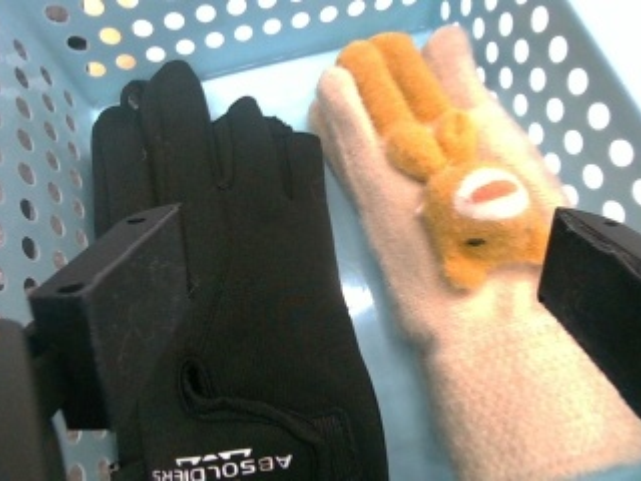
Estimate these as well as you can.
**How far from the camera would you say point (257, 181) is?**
The camera is separated from point (257, 181) by 18.1 cm.

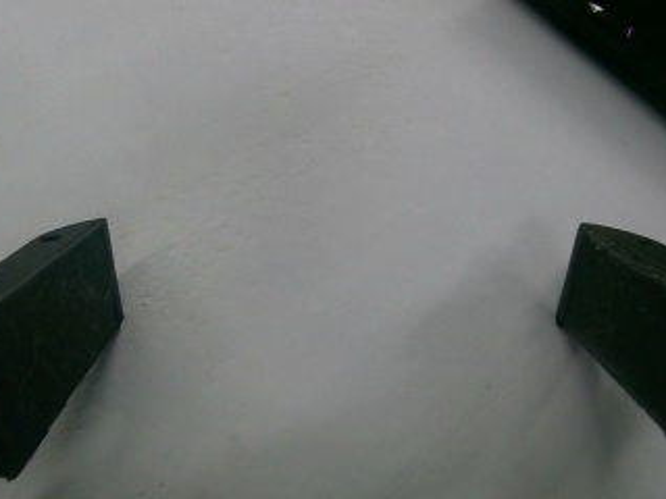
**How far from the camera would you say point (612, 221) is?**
The camera is separated from point (612, 221) by 11.3 cm.

